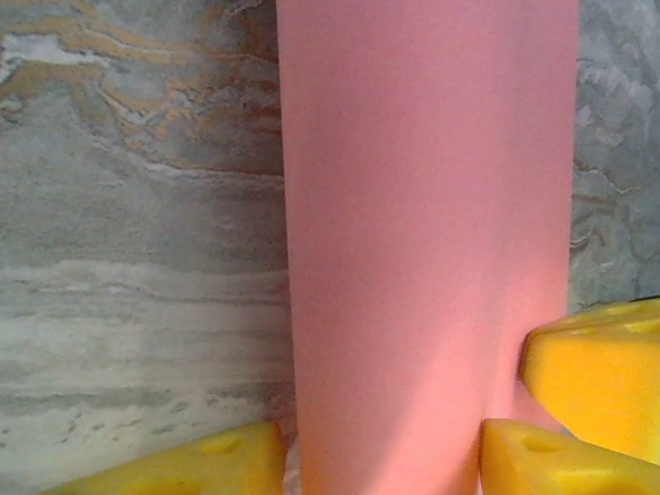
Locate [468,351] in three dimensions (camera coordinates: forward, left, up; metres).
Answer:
(0.093, -0.026, -0.019)

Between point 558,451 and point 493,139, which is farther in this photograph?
point 493,139

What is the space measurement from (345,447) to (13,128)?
0.067 m

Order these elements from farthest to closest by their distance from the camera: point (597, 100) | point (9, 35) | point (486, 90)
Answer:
point (597, 100) → point (486, 90) → point (9, 35)

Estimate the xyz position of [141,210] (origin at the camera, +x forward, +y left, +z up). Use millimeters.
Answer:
(77, 27, 5)

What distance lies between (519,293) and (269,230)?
0.066m

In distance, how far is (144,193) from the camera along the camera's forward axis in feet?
0.251

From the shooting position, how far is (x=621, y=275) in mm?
147

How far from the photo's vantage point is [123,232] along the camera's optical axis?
7.6 cm

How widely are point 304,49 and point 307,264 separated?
32 millimetres

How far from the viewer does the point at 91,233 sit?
0.074m

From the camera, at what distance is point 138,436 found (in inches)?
3.21

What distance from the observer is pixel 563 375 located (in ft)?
0.371

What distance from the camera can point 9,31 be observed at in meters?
0.066

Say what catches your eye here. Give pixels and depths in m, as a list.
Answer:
- paper (423,204): 0.080 m

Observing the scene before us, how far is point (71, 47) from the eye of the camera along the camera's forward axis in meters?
0.069

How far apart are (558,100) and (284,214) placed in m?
0.073

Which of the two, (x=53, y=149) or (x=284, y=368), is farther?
(x=284, y=368)
